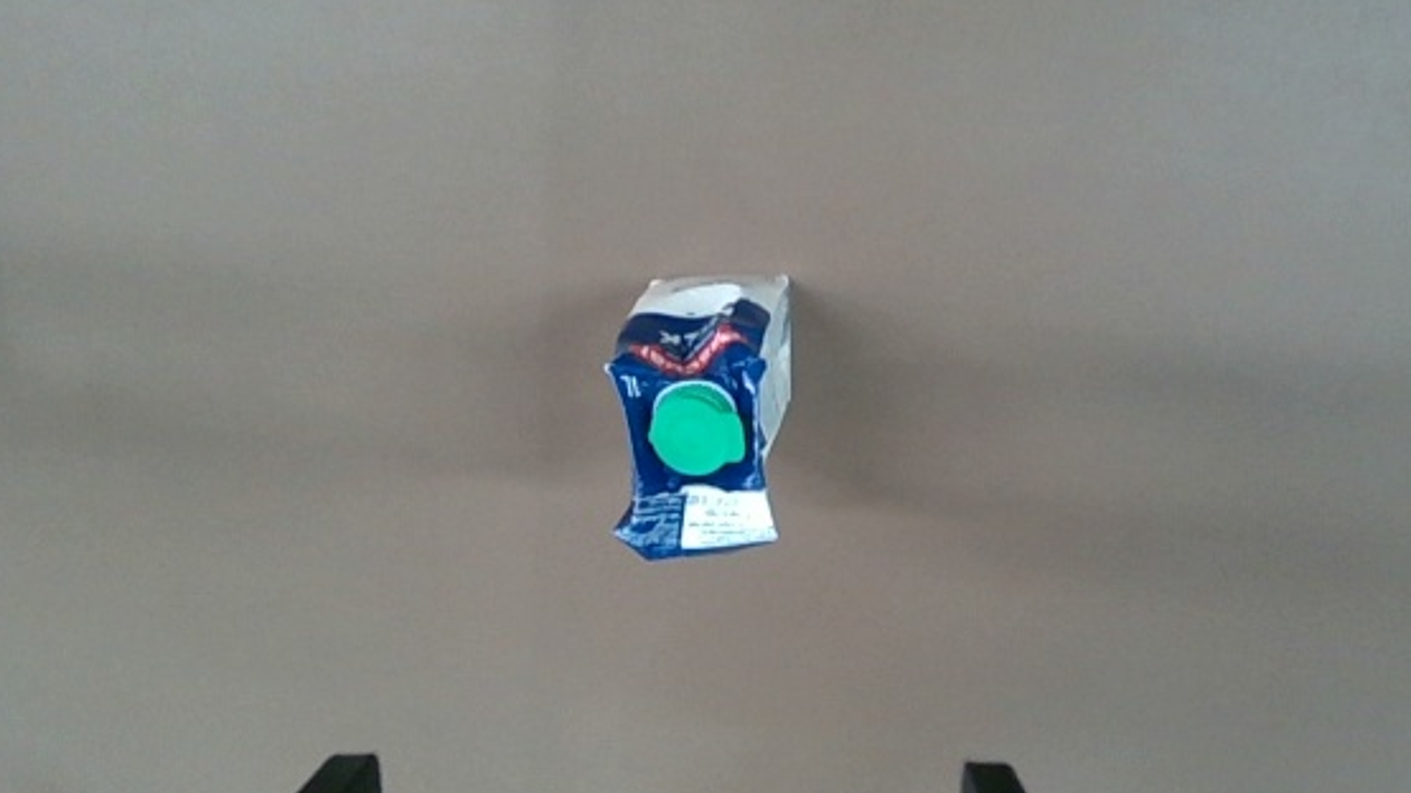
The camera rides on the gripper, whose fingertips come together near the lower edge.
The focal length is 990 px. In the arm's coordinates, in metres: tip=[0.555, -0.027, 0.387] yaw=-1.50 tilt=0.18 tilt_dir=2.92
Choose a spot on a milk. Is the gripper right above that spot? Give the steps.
Milk: at (697, 451)
Going straight down, the gripper lands at: (738, 441)
Error right in the image ≈ -0.014 m
Error up in the image ≈ -0.004 m
Image right, in the arm's axes = (cos(yaw), sin(yaw)) = (cos(-1.50), sin(-1.50)) = (0.071, -0.997)
Image up, in the arm's axes = (-sin(yaw), cos(yaw)) = (0.997, 0.071)
Move = error right × image right + error up × image up = -0.014 × (0.071, -0.997) + (-0.004) × (0.997, 0.071) = (-0.005, 0.014) m
Goal = tip + move = (0.555, -0.027) + (-0.005, 0.014) = (0.550, -0.013) m
Length of the move = √((-0.005)² + 0.014²) = 0.015 m
Lined up (within 0.02 m)? 0.015 < 0.02, so yes
